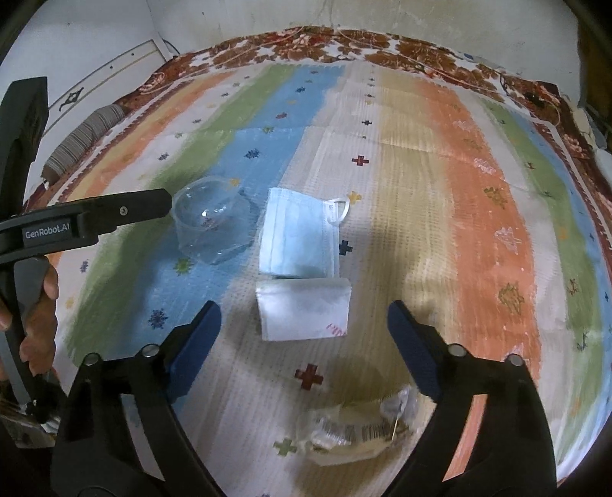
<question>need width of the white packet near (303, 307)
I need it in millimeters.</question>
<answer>63 millimeters</answer>
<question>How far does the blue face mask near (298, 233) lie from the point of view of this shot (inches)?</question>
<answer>Roughly 8.0 inches from the viewpoint.</answer>
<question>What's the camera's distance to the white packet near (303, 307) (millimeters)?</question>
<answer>That's 156 millimeters.</answer>
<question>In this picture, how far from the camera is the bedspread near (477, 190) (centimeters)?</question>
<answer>Somewhere near 23.5 centimeters.</answer>
